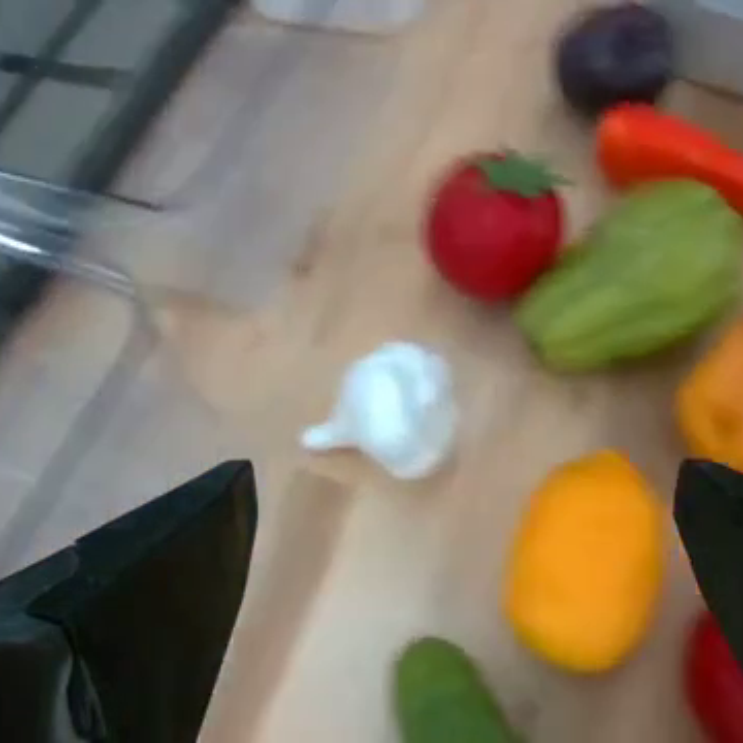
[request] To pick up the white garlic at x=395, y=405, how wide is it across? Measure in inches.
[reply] 2.0
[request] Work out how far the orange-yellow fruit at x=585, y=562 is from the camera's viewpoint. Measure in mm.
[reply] 229
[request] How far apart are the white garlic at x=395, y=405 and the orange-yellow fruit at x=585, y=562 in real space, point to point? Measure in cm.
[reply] 9.3
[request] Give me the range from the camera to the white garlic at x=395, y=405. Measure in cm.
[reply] 26.8
